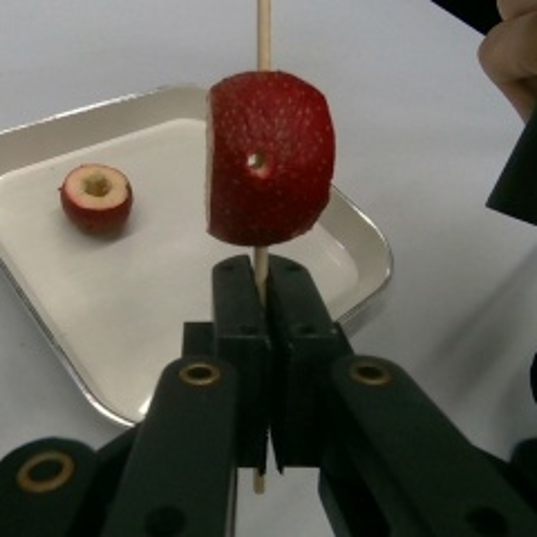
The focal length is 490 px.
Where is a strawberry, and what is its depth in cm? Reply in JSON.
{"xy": [269, 128], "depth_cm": 8.0}
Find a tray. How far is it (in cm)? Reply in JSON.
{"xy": [112, 291], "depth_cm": 19.2}
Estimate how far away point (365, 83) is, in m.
0.342
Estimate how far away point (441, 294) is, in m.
0.235
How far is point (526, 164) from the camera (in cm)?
11.8
